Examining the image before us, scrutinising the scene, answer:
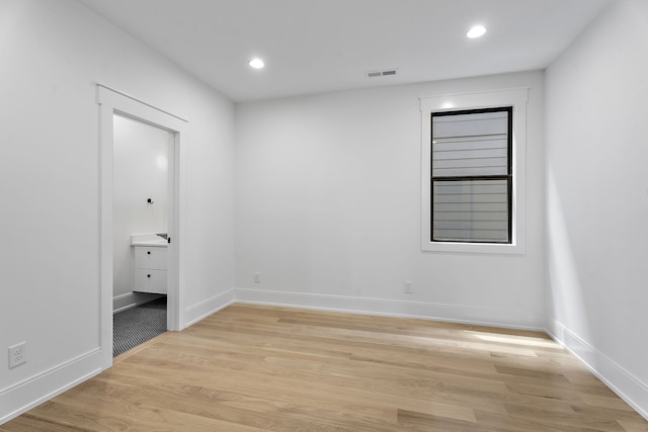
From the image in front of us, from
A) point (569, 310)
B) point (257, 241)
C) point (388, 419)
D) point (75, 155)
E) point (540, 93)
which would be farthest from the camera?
point (257, 241)

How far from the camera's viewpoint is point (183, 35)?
2.60 m

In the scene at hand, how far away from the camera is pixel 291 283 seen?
400 cm

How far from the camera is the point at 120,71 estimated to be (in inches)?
98.4

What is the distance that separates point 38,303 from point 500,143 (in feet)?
13.9

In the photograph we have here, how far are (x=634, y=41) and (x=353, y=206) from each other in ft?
8.51

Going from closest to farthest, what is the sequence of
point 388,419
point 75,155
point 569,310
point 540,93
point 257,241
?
point 388,419, point 75,155, point 569,310, point 540,93, point 257,241

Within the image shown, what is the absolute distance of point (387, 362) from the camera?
252 cm

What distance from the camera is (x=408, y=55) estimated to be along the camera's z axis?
9.54 ft

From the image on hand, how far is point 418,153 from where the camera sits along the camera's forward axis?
11.6 ft

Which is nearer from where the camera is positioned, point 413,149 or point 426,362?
point 426,362

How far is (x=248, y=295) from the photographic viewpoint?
4.15 m

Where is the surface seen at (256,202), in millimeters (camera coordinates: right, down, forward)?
(-884, -173, 4109)

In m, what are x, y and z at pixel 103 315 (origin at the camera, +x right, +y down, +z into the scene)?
(-1.66, 0.75, 2.36)

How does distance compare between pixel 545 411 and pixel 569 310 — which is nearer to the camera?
pixel 545 411

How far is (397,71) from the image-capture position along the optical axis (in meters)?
3.24

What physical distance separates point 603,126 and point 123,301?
17.0 ft

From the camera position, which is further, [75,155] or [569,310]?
[569,310]

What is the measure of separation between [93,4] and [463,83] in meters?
3.36

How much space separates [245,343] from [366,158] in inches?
93.6

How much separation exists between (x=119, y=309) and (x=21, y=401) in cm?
219

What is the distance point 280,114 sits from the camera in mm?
4000

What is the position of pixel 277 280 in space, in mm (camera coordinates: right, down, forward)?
(-596, 838, 4047)
